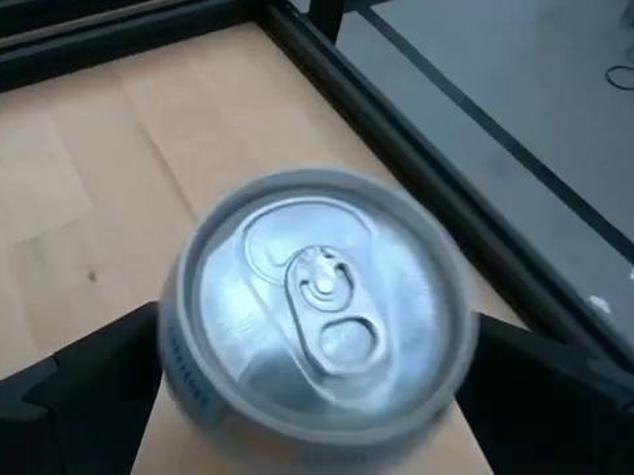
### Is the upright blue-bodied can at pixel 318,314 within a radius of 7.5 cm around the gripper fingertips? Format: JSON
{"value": true}

